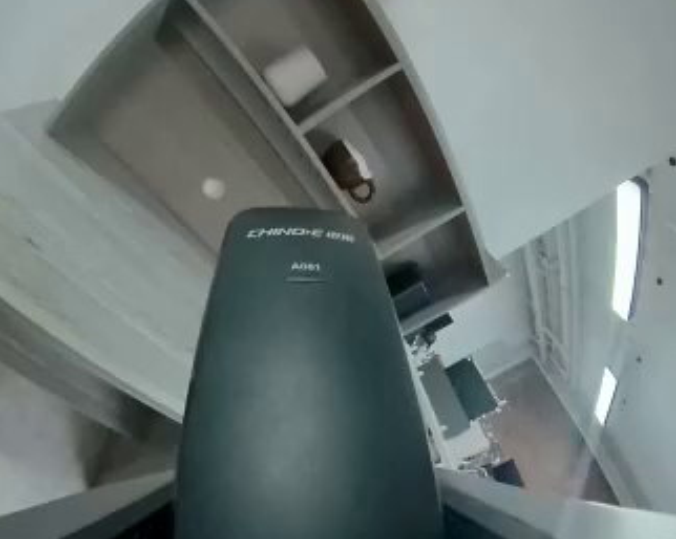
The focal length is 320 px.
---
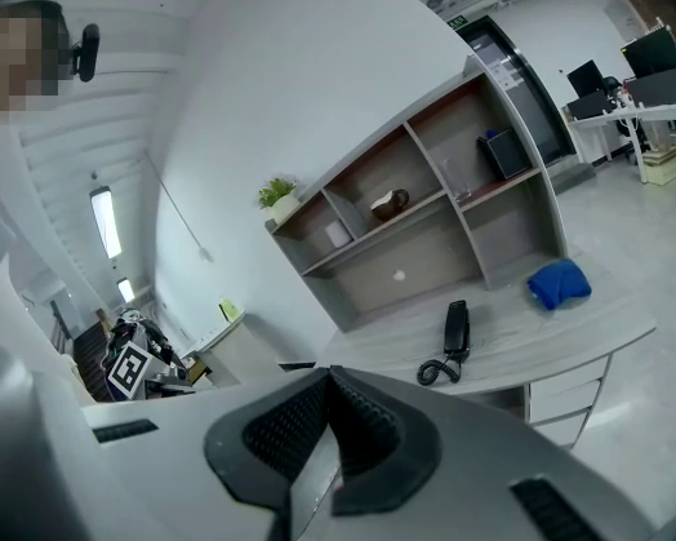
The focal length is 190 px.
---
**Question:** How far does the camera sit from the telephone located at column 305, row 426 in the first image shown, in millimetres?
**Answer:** 71

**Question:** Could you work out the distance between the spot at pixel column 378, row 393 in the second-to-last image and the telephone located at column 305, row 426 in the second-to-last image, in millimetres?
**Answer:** 21

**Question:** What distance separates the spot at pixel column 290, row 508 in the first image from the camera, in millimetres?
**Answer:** 57

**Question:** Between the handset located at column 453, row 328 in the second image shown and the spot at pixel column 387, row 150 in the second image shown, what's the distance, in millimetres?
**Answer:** 577

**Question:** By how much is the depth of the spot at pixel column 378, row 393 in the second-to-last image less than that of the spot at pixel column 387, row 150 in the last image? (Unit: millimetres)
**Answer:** 505

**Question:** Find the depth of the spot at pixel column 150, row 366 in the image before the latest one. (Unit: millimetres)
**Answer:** 390

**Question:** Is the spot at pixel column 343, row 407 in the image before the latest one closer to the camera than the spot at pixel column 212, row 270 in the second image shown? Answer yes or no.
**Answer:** yes

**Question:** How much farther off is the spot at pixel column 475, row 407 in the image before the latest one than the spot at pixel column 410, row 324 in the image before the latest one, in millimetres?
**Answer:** 1630

